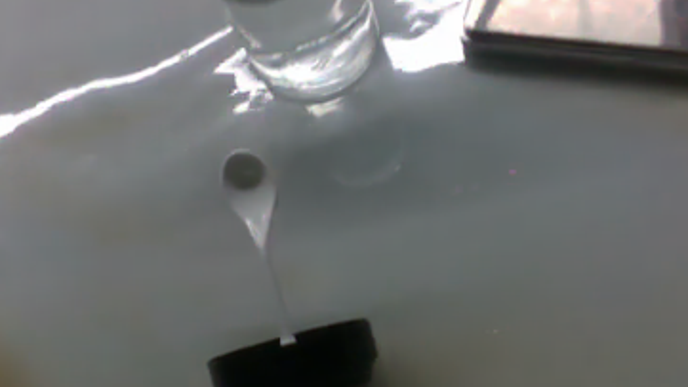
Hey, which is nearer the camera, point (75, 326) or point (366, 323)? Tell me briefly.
Point (366, 323) is the nearer one.

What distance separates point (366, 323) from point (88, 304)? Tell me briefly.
Roughly 14.8 centimeters.

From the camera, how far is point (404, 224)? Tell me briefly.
38.7 centimeters, roughly.

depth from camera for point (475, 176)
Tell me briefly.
Roughly 38.9 centimeters.

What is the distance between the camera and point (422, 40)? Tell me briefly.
42.5 centimeters or so.

